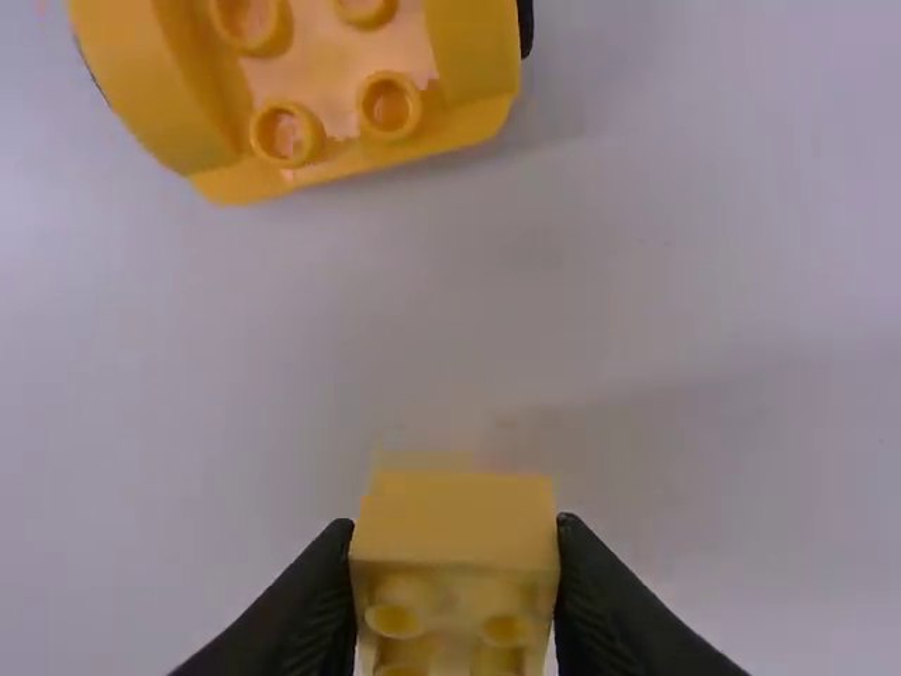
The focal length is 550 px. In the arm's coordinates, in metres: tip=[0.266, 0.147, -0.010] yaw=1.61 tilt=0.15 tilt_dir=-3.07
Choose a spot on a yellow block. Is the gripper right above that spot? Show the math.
Yellow block: at (454, 514)
Where the gripper would land: (456, 547)
Error right in the image ≈ -0.001 m
Error up in the image ≈ 0.009 m
Image right, in the arm's axes = (cos(yaw), sin(yaw)) = (cos(1.61), sin(1.61)) = (-0.039, 0.999)
Image up, in the arm's axes = (-sin(yaw), cos(yaw)) = (-0.999, -0.039)
Move = error right · image right + error up · image up = -0.001 · (-0.039, 0.999) + 0.009 · (-0.999, -0.039) = (-0.009, -0.001) m
Goal = tip + move = (0.266, 0.147) + (-0.009, -0.001) = (0.257, 0.146) m
Length of the move = √((-0.009)² + (-0.001)²) = 0.009 m
Lined up (within 0.02 m)? 0.009 < 0.02, so yes
